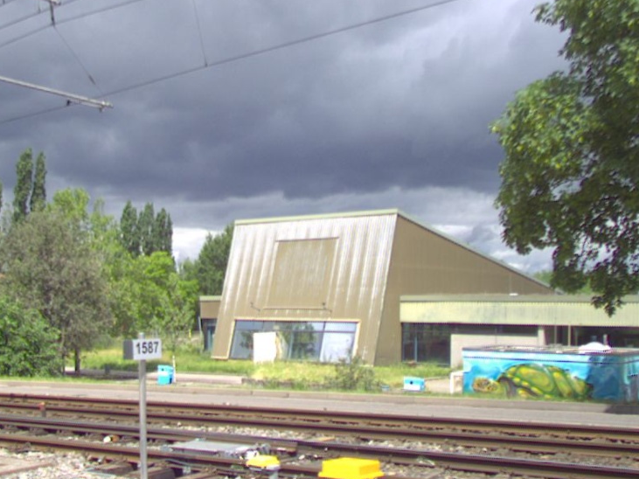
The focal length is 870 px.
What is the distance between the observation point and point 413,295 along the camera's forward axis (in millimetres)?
60084

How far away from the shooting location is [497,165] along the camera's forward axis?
57.9 ft

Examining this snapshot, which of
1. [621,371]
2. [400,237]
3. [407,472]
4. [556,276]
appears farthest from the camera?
[400,237]

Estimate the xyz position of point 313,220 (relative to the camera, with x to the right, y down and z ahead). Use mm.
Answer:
(-565, -1235, 61735)

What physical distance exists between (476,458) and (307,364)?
4878 centimetres

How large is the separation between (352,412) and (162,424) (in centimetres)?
431

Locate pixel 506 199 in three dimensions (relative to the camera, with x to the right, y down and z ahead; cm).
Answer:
(358, -71, 1807)

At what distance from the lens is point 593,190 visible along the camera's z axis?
694 inches

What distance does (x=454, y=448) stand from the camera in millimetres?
10559

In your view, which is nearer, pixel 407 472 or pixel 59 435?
pixel 407 472

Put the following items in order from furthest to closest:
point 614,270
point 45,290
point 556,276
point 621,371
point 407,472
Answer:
point 45,290
point 621,371
point 556,276
point 614,270
point 407,472

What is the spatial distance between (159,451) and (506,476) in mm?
3921

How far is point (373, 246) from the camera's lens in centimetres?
5838

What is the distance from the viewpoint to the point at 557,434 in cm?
1161

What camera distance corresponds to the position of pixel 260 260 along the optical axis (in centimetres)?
6277

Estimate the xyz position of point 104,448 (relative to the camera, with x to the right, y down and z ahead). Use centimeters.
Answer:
(-242, 229, 947)

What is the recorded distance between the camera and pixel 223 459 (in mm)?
8524

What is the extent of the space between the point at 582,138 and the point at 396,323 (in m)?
43.3

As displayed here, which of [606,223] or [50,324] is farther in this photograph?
[50,324]

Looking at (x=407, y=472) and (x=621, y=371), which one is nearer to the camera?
(x=407, y=472)

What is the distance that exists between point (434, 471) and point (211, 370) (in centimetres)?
4863

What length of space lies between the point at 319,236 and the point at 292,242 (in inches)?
86.1

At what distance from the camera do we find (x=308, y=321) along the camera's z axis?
58943 mm
